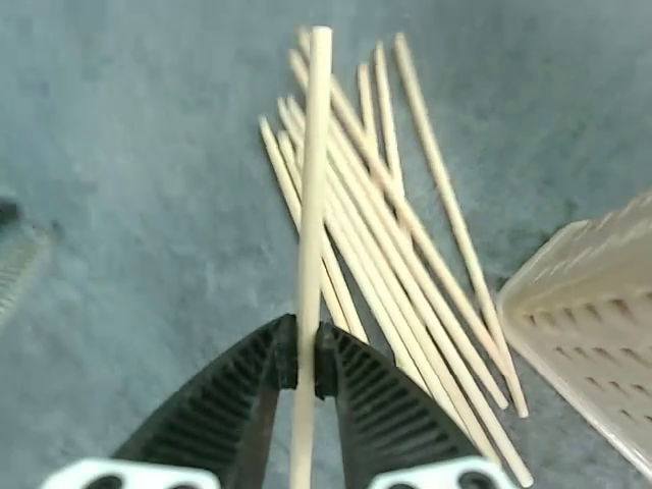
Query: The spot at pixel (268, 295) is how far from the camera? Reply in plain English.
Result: I'd estimate 8.6 inches.
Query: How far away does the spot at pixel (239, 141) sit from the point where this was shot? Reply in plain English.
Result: Close to 9.3 inches.
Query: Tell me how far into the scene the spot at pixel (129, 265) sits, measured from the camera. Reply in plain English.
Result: Maybe 8.8 inches.
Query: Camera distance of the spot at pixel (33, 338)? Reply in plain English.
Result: Roughly 8.4 inches.
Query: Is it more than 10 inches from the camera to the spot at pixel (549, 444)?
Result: Nope
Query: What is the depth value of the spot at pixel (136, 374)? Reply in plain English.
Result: 8.3 inches.
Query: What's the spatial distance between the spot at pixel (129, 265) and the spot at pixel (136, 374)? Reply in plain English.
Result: Roughly 2.0 inches.
